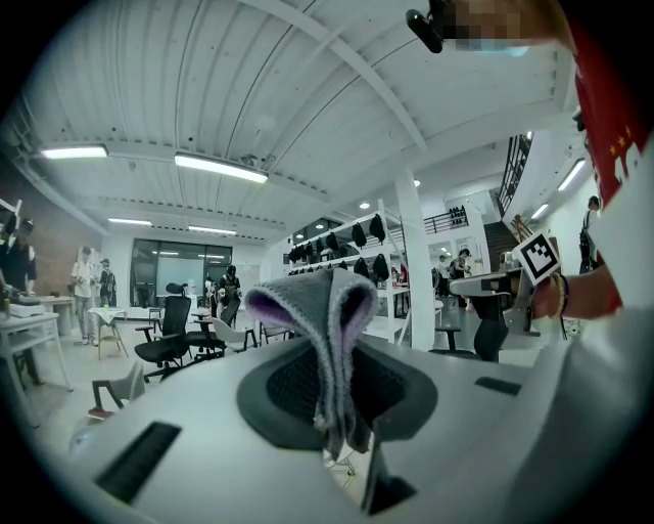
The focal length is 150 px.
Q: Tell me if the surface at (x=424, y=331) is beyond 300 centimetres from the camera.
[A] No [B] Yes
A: [A]
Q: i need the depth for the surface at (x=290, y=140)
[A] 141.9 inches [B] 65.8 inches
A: [B]
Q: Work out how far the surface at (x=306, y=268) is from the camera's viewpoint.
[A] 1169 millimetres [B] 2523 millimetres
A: [B]
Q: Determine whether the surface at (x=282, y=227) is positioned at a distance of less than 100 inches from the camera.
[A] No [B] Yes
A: [A]
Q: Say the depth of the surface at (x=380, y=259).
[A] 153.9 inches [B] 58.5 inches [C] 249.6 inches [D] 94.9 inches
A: [B]
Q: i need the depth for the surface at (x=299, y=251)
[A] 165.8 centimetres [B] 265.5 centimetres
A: [B]
